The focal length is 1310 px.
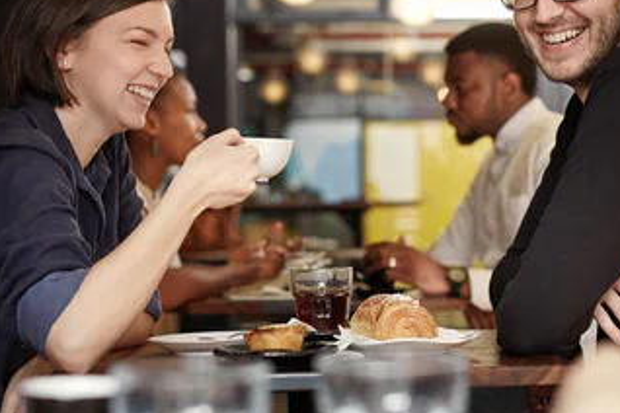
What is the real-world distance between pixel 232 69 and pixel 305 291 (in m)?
8.90

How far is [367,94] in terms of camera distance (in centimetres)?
1241

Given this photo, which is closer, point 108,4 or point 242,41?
point 108,4

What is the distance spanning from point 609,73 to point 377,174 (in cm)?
990

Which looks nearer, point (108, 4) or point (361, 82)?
point (108, 4)

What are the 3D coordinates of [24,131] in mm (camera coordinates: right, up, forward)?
(-499, 132, 2321)

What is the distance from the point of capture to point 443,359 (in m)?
0.97

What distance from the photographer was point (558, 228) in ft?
7.27

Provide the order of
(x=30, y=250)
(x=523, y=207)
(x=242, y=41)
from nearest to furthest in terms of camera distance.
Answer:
(x=30, y=250)
(x=523, y=207)
(x=242, y=41)

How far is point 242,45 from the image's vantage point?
11695 mm

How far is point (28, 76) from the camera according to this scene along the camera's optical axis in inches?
101

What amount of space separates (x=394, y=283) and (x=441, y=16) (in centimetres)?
750

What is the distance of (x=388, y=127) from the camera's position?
12307mm

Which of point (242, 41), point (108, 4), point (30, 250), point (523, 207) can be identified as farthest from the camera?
point (242, 41)

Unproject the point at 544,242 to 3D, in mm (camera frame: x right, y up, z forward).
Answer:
(401, -62, 2224)

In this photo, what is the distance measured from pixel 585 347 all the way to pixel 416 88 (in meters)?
9.74

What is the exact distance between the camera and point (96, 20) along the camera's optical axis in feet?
8.49

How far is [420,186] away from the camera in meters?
12.2

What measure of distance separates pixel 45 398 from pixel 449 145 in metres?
11.2

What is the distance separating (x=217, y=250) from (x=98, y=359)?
132 inches

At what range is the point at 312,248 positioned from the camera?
239 inches

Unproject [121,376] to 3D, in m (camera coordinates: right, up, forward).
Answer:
(-0.13, -0.12, 0.93)
